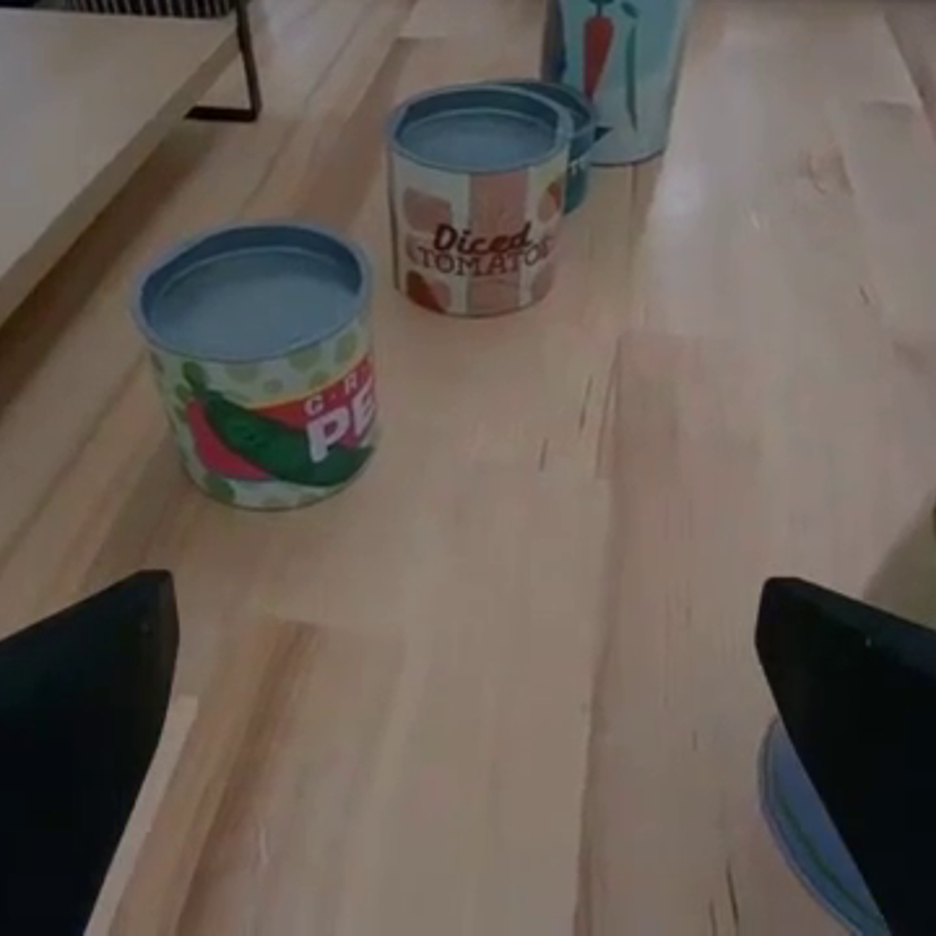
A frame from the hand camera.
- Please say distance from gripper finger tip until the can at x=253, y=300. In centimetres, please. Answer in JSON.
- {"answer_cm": 15.4}
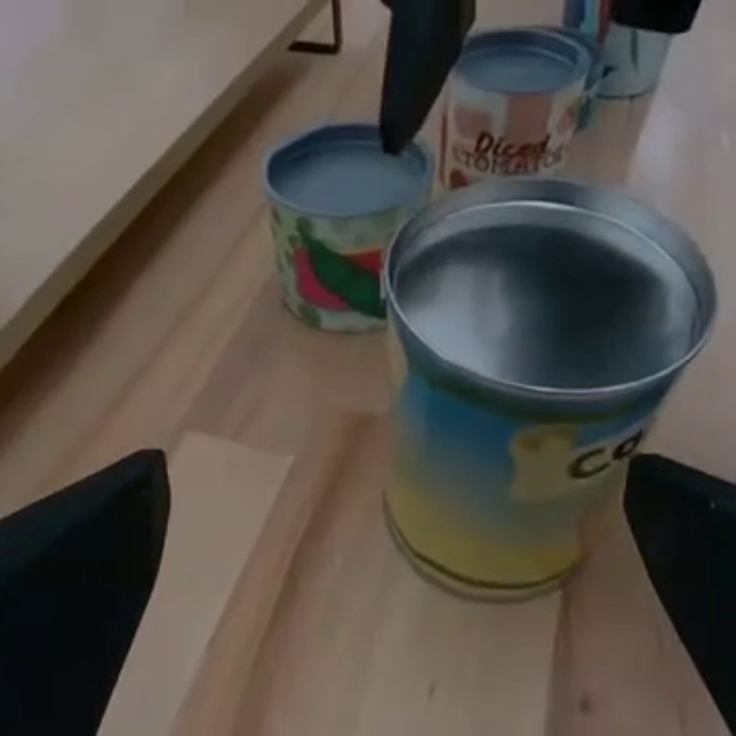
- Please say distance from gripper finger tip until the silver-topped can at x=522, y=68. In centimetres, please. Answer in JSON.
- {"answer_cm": 25.7}
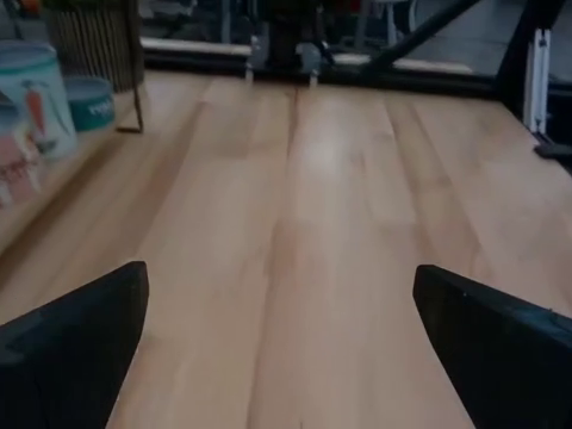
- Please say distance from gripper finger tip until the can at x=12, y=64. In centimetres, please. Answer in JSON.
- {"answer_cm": 30.7}
